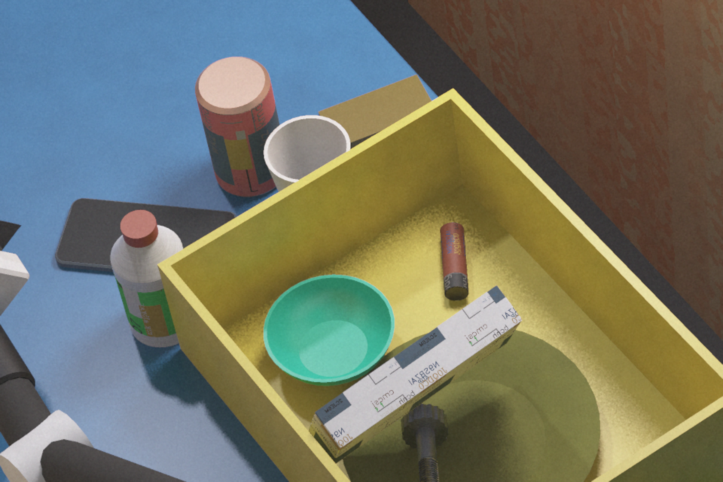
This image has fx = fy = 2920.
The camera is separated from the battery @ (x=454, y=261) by 2.50 metres.
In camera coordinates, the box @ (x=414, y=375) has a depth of 2.30 metres.
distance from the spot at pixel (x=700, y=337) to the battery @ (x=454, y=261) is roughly 0.76 metres
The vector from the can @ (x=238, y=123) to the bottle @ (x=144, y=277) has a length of 0.17 metres.
